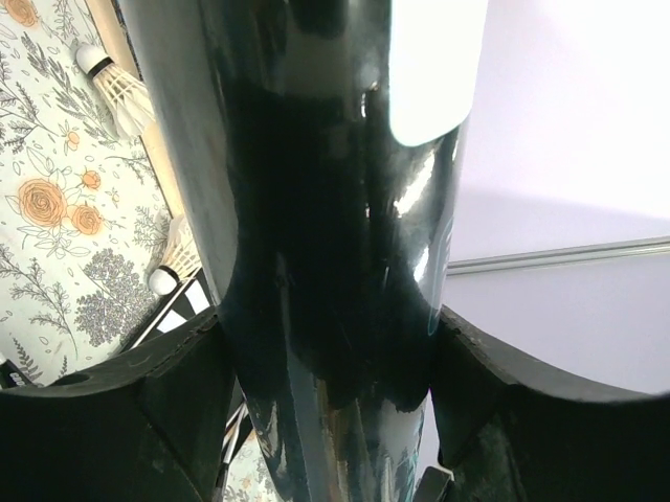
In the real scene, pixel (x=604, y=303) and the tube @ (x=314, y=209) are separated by 1033 mm, point to point.
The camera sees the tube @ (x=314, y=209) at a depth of 73 mm.
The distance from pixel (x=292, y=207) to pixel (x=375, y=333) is 37 mm.
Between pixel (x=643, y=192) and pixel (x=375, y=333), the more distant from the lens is pixel (x=643, y=192).
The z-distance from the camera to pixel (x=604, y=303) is 904 mm.
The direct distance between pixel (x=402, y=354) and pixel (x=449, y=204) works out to 36 mm.
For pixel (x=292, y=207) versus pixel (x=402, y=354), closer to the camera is pixel (x=292, y=207).
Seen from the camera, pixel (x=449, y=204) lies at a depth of 86 mm.
